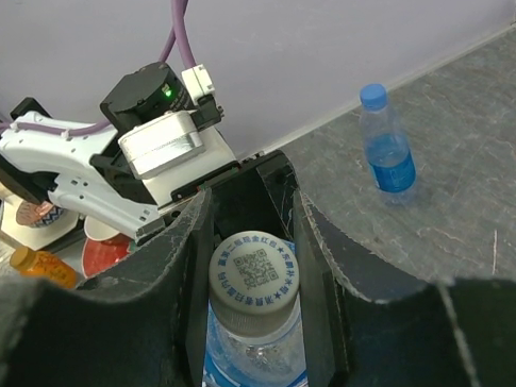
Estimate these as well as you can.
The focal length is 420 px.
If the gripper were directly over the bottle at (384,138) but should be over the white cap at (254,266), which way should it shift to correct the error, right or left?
left
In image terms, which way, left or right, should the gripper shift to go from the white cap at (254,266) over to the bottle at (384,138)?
right
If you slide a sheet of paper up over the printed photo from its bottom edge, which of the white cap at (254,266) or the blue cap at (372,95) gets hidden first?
the white cap
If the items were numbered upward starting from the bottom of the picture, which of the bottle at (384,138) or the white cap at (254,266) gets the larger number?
the bottle
